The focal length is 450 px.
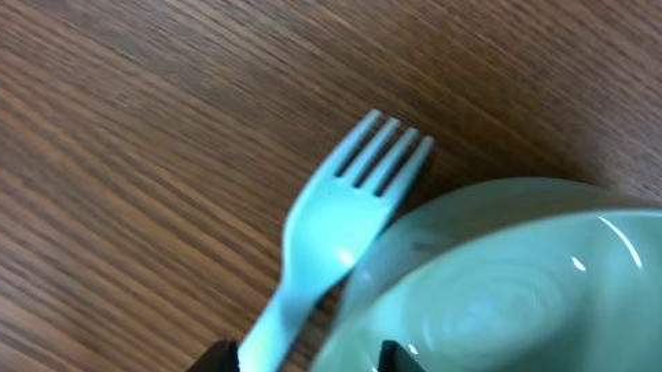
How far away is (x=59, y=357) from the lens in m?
0.154

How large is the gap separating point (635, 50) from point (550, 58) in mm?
20

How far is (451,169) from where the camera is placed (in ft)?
0.408

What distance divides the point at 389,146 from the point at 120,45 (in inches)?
2.96

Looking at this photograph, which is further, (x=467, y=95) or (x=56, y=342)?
(x=56, y=342)

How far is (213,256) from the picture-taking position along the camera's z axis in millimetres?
137

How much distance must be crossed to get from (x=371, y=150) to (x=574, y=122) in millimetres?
53

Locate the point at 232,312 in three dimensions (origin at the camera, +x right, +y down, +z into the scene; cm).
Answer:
(-3.2, 4.2, 14.4)

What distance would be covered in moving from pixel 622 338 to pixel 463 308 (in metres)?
0.046

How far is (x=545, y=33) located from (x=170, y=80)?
3.74 inches

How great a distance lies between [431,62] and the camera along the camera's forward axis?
11.4 centimetres

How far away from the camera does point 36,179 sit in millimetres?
128

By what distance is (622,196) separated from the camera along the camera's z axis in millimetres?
123

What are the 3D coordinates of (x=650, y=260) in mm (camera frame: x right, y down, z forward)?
(87, 20, 124)

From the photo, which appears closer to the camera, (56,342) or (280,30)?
(280,30)

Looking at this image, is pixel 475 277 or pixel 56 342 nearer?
pixel 475 277

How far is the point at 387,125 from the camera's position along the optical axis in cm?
12.0

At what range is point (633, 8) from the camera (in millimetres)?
109

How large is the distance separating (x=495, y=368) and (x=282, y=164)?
3.56 inches

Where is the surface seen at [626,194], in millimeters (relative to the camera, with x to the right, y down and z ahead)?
(82, 2, 126)

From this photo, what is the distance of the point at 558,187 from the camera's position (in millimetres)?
122
